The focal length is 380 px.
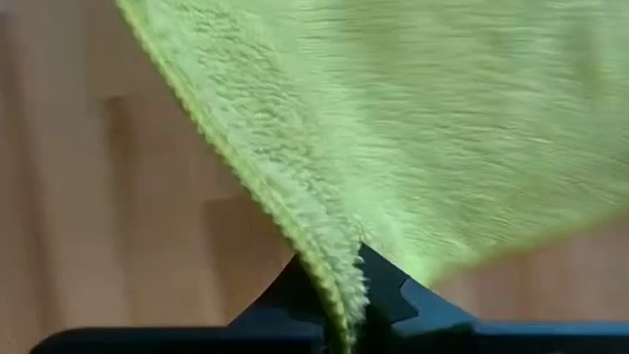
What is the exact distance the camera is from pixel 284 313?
0.06m

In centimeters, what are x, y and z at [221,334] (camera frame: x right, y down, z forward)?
(-0.9, 1.5, 3.4)

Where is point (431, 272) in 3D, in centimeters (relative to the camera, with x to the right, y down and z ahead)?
(5.9, 4.9, 19.5)

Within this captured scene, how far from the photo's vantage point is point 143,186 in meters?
0.20

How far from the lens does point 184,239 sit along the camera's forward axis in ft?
0.66

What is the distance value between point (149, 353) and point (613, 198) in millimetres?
229

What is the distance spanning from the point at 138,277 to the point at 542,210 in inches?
8.43

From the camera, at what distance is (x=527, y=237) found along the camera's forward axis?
0.20m

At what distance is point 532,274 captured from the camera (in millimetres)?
198

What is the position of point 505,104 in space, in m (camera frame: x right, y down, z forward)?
(0.093, -0.035, 0.190)

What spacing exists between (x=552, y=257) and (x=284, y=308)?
0.19 meters

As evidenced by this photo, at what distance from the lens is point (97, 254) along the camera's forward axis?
20.3 centimetres

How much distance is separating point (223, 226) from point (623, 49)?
8.58 inches

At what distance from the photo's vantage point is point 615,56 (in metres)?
0.19

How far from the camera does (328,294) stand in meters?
0.07

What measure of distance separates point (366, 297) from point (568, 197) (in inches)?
6.73

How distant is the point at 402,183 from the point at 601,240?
107 mm

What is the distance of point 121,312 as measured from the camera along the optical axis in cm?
20.2
